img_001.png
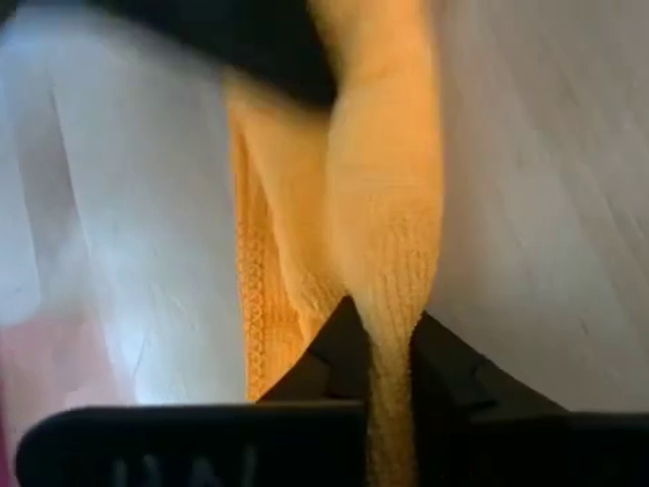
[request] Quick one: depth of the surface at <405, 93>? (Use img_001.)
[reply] 100 mm
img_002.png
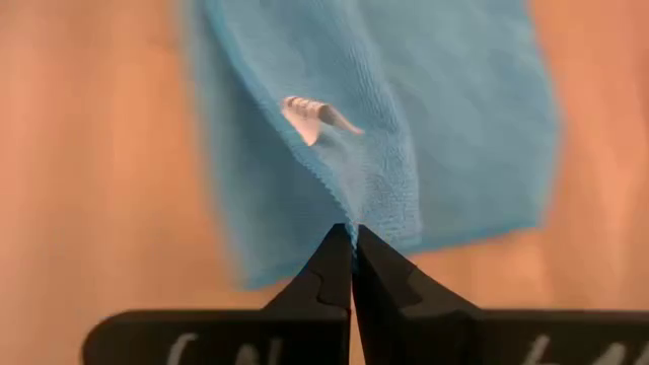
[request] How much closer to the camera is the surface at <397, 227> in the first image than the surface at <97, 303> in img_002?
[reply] 58 mm
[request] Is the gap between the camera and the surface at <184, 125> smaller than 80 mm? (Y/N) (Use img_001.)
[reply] N
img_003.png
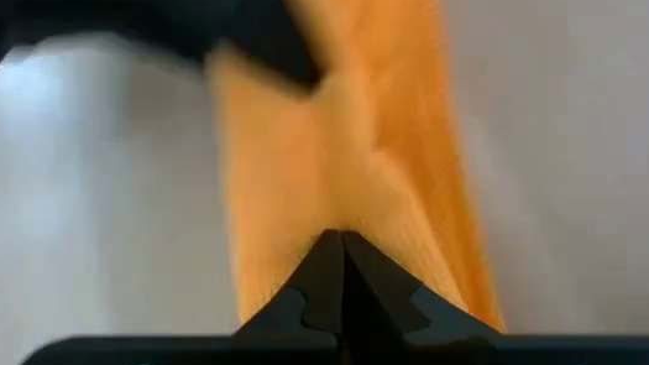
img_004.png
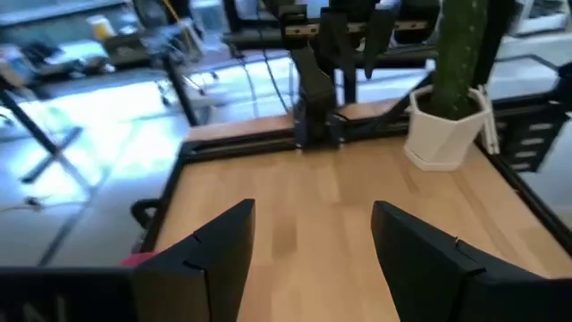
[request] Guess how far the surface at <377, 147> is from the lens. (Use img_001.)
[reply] 96 mm
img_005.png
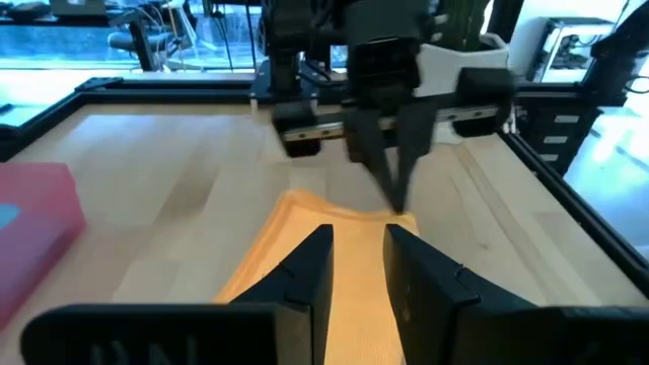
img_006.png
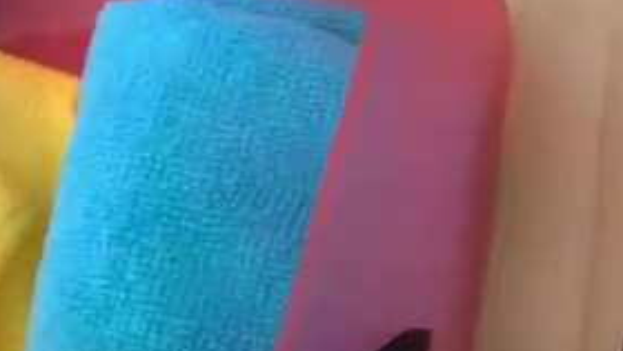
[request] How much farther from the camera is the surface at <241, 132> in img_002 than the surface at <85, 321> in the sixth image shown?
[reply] 40 mm
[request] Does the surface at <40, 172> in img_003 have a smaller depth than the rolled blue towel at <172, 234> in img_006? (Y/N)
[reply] N
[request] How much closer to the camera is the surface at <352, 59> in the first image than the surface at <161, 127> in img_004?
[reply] 2583 mm
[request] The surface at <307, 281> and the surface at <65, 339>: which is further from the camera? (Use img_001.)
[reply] The surface at <65, 339>
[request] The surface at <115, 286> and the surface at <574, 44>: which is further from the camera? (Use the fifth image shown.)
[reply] The surface at <574, 44>
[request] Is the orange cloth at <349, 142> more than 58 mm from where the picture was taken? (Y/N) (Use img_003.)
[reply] Y
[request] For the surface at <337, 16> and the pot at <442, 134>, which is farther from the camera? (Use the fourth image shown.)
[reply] The pot at <442, 134>
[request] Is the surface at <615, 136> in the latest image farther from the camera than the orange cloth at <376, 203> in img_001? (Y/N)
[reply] Y
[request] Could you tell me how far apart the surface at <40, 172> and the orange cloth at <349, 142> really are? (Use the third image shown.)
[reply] 138 mm
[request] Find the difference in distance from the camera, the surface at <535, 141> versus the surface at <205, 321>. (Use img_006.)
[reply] 25 mm
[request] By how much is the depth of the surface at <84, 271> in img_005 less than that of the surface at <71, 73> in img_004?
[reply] 1660 mm
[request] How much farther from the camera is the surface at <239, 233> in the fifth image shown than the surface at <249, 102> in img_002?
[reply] 172 mm
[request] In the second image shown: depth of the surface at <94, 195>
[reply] 155 mm
